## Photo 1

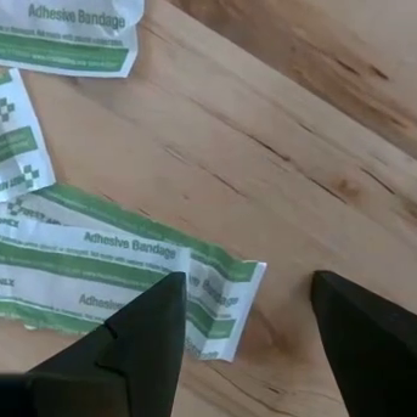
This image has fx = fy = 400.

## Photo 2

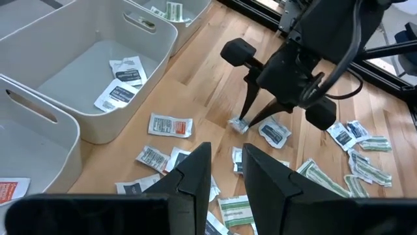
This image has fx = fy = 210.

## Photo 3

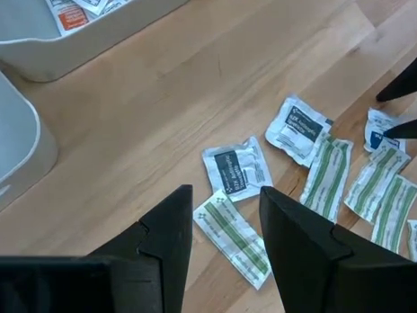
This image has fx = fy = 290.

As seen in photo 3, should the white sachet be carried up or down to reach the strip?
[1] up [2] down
2
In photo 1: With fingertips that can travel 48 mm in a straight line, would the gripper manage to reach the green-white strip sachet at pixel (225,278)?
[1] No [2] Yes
2
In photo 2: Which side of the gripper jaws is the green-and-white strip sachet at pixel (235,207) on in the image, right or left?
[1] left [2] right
2
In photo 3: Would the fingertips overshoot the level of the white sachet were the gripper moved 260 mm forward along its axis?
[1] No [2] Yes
2
